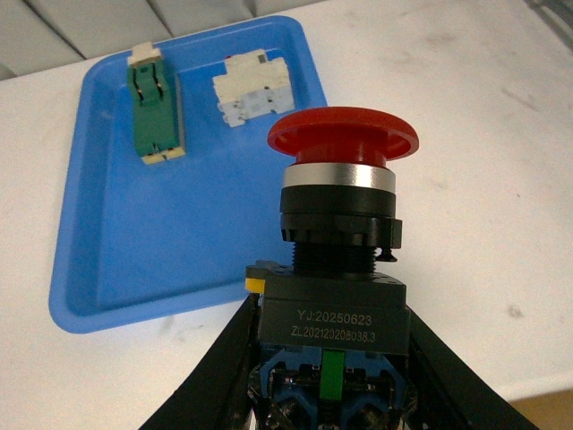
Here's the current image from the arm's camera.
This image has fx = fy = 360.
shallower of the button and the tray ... the button
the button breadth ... 0.01 m
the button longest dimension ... 0.03 m
